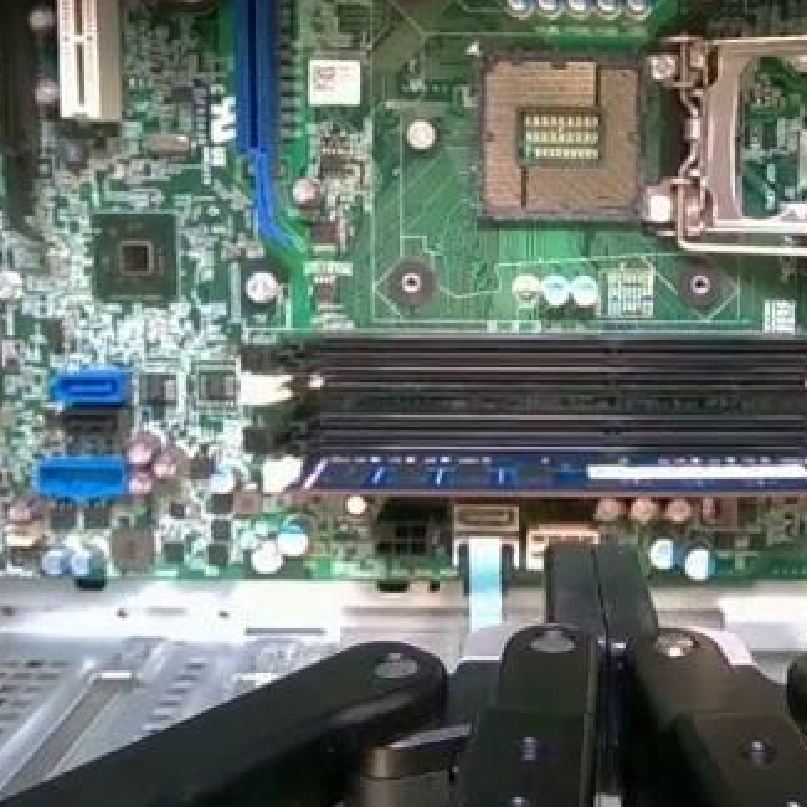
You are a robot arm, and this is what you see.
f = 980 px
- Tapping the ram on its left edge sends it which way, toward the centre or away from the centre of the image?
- Away from the centre
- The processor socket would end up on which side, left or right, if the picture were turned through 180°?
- Left
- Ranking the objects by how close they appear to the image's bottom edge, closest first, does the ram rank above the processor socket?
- Yes
